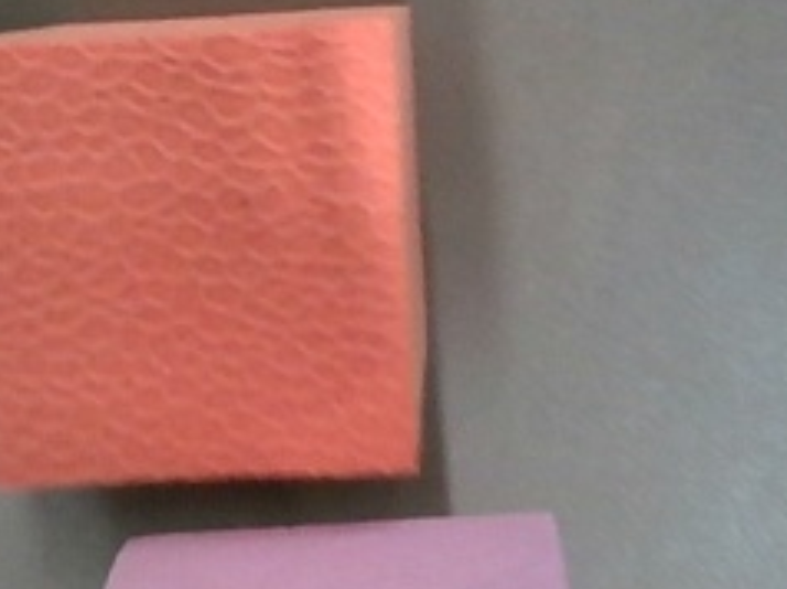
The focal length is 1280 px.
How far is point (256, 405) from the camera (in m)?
0.168
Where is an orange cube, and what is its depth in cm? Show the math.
Pixel: (183, 200)
Edges: (166, 22), (190, 478)
Apparent size = √((190 - 166)² + (478 - 22)²) = 457 px
Actual size ≈ 5.9 cm
Depth = focal length · actual size / apparent size = 1280 · 5.9 / 457 = 16.5 cm
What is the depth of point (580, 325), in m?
0.227
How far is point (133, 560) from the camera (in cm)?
17.9
